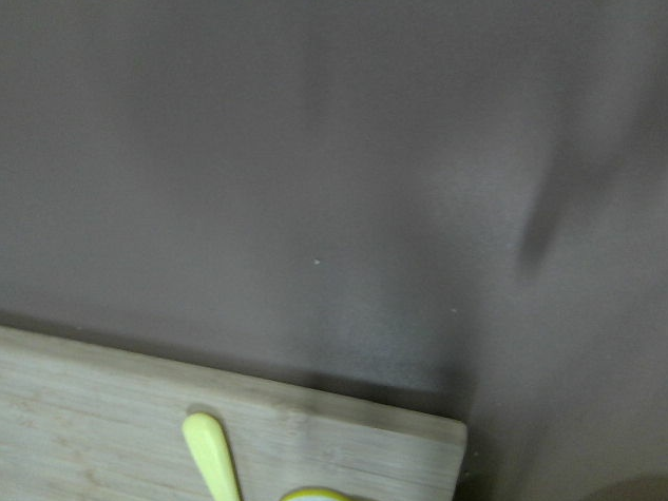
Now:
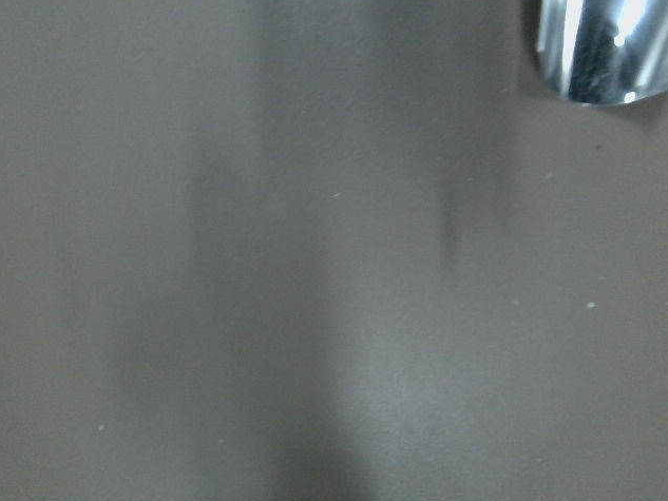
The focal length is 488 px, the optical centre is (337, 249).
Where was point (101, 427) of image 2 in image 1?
[310, 269]
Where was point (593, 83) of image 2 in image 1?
out of view
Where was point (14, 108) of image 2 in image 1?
out of view
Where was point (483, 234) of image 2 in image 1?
out of view
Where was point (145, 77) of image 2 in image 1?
out of view
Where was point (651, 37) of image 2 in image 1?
out of view
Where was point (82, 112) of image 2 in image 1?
out of view
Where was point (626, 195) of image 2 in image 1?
out of view
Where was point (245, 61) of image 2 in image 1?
out of view
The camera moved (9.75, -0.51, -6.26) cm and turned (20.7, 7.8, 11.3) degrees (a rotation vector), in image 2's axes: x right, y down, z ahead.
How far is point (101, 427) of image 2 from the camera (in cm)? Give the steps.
Same point in image 1: (310, 269)
Lens distortion: small
With the camera's turn undone = (310, 269) rotated by (-20.7, -7.8, -11.3) degrees = (260, 470)
Disparity in x = 260 − 101 = 159 px
Pixels from centre = 260 − 337 = -77 px
Depth = (focal length × move right − pixels from centre × move ahead) ÷ disparity = (488 × 9.75 − (-77) × (-6.26)) ÷ 159 = (4758 − 482.02) ÷ 159 = 4275.98 ÷ 159 = 26.9 cm
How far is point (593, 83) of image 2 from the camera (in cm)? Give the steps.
Same point in image 1: out of view, so can't triangulate
Depth ≈ 23.0 cm
